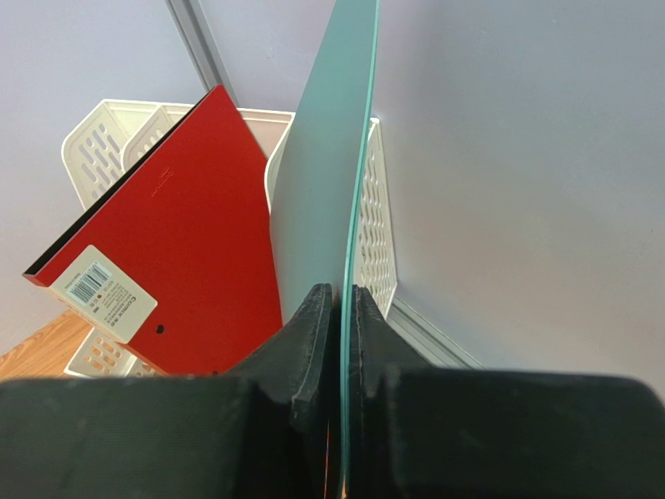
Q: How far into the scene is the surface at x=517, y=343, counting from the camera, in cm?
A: 45.3 centimeters
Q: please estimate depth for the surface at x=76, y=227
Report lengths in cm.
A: 33.3 centimeters
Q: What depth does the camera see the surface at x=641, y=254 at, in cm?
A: 28.0 centimeters
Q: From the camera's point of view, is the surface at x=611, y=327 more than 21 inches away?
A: no
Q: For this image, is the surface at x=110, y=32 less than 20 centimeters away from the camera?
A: no
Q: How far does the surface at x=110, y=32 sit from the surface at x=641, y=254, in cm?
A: 58.1 centimeters
